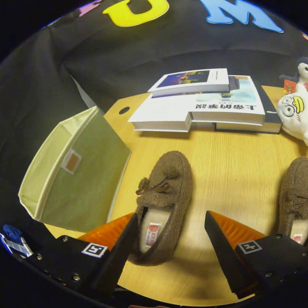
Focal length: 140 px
The camera depth at the storage box @ (75, 177) is 22.4 cm.
Pixel (193, 156) lies at roughly 30.2 cm from the camera.
Taking depth into account, the storage box @ (75, 177) and the wooden table @ (235, 171) are 30.1 cm apart.
distance from pixel (206, 207) to pixel (50, 149) is roughly 43.3 cm
The depth of the wooden table @ (235, 171) is 23.8 cm.
From where the picture was taken, pixel (50, 149) is about 33.0 cm away.
The Euclidean distance from pixel (194, 82) to pixel (217, 211) measures 36.4 cm.
